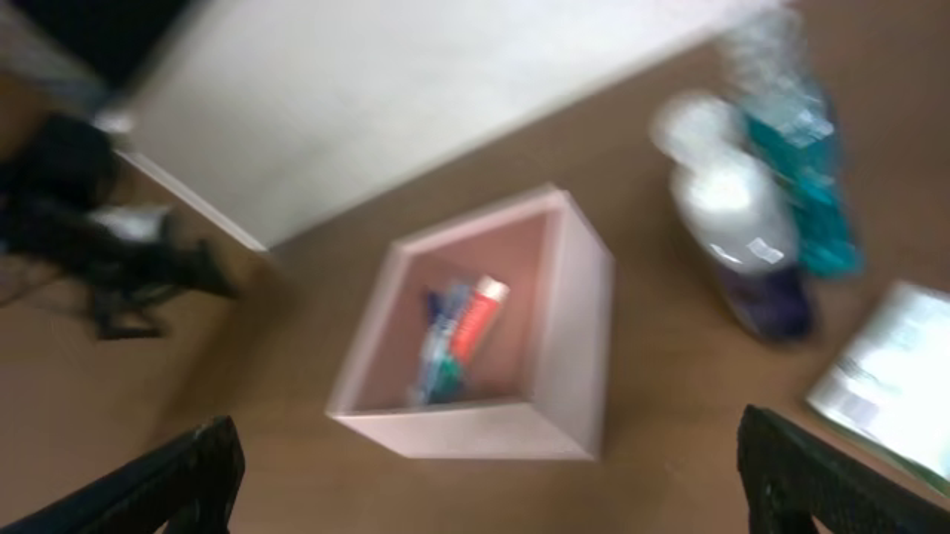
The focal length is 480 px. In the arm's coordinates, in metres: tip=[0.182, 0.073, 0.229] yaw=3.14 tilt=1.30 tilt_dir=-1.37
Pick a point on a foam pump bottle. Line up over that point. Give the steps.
Foam pump bottle: pixel (728, 195)
Spot straight below the gripper: below the image
Gap right in the image ≈ 0.076 m
Gap up in the image ≈ 0.154 m
Image right, in the arm's axes = (cos(yaw), sin(yaw)) = (cos(3.14), sin(3.14)) = (-1.000, 0.002)
Image up, in the arm's axes = (-sin(yaw), cos(yaw)) = (-0.002, -1.000)
Move = gap right × image right + gap up × image up = 0.076 × (-1.000, 0.002) + 0.154 × (-0.002, -1.000) = (-0.076, -0.154) m
New position = tip + move = (0.182, 0.073) + (-0.076, -0.154) = (0.106, -0.081) m
Length of the move = √((-0.076)² + (-0.154)²) = 0.172 m
Lined up to begin with (within 0.02 m)? 0.172 ≥ 0.02, so no
